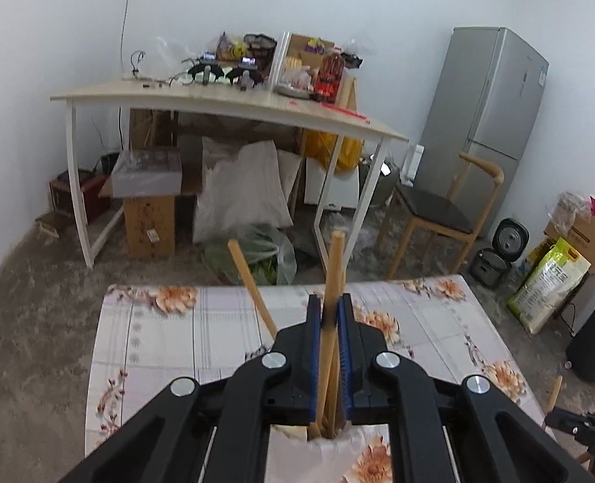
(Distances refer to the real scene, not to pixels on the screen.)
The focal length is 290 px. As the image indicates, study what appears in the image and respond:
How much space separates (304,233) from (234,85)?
2.809 feet

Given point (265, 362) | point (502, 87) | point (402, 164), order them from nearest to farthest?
point (265, 362) < point (502, 87) < point (402, 164)

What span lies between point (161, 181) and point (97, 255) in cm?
49.7

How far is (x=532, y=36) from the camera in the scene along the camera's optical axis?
1386mm

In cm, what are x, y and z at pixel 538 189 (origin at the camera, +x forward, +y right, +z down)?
(157.1, 175.7, -38.3)

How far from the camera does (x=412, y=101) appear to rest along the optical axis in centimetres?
195.2

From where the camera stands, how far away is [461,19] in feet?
5.069

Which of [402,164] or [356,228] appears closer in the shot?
[356,228]

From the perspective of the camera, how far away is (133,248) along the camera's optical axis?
1.119 meters

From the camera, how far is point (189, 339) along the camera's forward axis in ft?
1.207

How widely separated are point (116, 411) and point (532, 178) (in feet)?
8.197

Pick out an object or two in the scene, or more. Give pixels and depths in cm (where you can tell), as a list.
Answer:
- glossy floral plaid cloth [145, 342]: 34.3 cm
- pale wooden chopstick [334, 266]
- white-cloth-covered utensil holder [310, 461]: 14.4 cm

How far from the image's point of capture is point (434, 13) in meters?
1.535

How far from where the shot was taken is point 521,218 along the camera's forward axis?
173.8 cm

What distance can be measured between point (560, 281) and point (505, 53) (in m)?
1.437

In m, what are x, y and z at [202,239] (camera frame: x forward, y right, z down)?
(1.312, -0.445, -0.008)

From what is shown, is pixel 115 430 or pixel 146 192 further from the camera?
pixel 146 192

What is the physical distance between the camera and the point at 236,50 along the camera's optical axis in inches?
54.09
